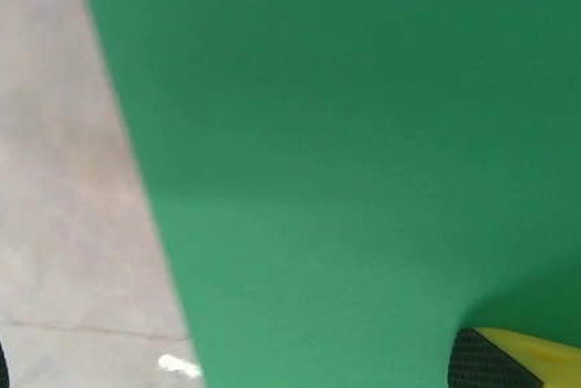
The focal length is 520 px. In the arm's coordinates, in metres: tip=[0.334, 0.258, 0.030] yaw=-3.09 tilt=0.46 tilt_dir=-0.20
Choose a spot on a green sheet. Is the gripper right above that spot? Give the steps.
Green sheet: pixel (376, 53)
Going straight down, the gripper lands at: (265, 299)
Error right in the picture ≈ 0.019 m
Error up in the picture ≈ 0.052 m
Picture right, in the arm's axes = (cos(yaw), sin(yaw)) = (cos(-3.09), sin(-3.09)) = (-0.999, -0.052)
Picture up, in the arm's axes = (-sin(yaw), cos(yaw)) = (0.052, -0.999)
Move = error right × picture right + error up × picture up = 0.019 × (-0.999, -0.052) + 0.052 × (0.052, -0.999) = (-0.016, -0.053) m
New position = tip + move = (0.334, 0.258) + (-0.016, -0.053) = (0.318, 0.205) m
Distance to move = √((-0.016)² + (-0.053)²) = 0.055 m
Lined up (within 0.02 m)? 0.055 ≥ 0.02, so no
